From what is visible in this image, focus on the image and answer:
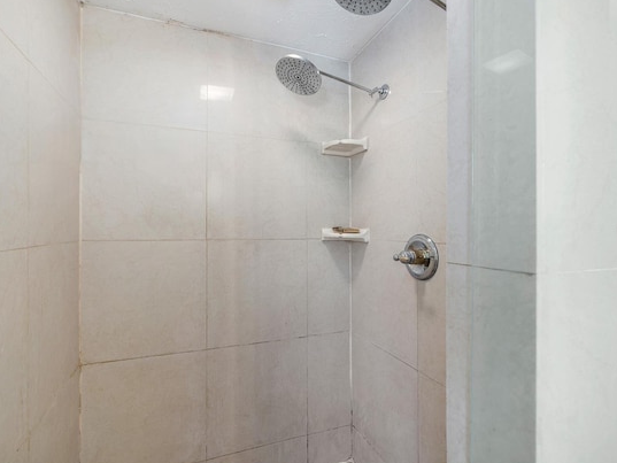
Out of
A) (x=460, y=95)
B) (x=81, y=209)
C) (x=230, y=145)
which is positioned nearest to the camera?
(x=460, y=95)

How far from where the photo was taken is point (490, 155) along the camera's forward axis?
1.21ft

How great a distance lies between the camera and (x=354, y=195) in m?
1.34

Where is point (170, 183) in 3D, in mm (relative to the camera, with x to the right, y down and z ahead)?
(-519, -180, 1060)

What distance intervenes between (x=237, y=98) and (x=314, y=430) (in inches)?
56.6

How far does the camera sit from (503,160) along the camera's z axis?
35 cm

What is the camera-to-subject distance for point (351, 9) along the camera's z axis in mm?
800

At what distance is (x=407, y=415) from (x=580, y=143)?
1024mm

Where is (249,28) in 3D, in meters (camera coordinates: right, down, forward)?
(-0.23, -0.79, 1.11)

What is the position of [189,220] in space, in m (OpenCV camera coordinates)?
(-0.46, -0.04, 1.09)

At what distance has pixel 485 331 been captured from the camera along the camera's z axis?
38 centimetres

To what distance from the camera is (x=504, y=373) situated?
36cm

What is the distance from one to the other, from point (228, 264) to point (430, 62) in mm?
990

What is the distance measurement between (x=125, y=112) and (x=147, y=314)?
2.40 feet

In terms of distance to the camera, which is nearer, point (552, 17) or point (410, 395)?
point (552, 17)

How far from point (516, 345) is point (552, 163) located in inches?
7.9

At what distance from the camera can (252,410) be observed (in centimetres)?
118

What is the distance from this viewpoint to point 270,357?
121 centimetres

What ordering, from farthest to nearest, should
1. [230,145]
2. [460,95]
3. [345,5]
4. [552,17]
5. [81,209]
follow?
[230,145] > [81,209] > [345,5] > [460,95] > [552,17]

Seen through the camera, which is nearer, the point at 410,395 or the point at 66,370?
the point at 66,370

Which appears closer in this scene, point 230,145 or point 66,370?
point 66,370

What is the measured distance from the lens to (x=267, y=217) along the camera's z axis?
3.97ft

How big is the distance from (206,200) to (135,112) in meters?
0.40
